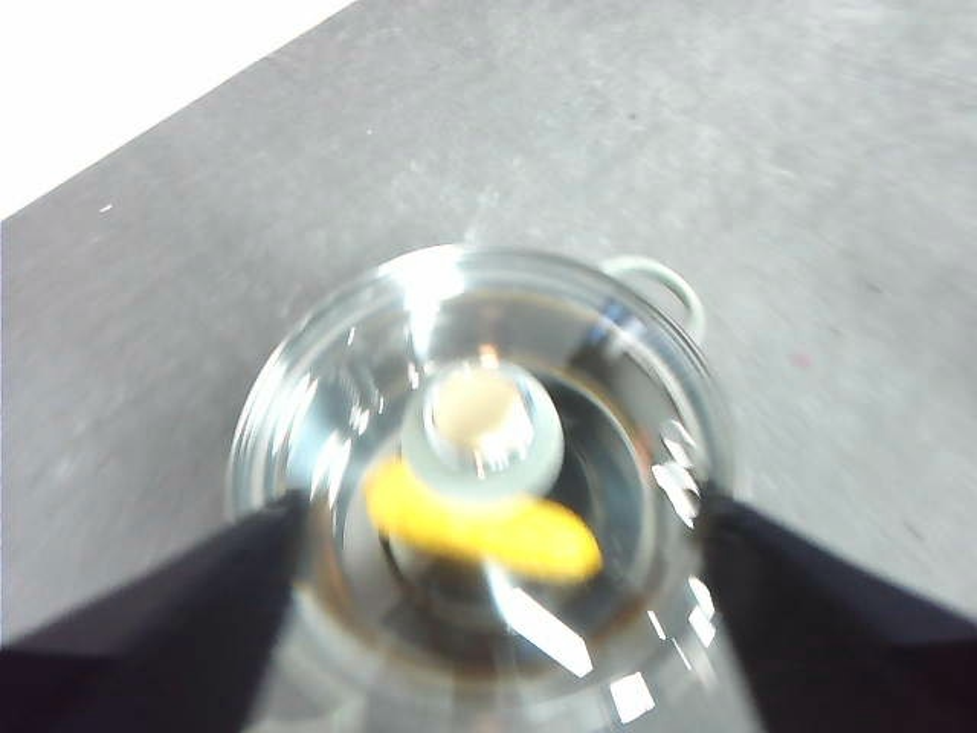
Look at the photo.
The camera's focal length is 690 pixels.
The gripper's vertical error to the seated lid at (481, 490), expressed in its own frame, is 8 cm down.
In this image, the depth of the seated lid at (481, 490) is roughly 29 cm.
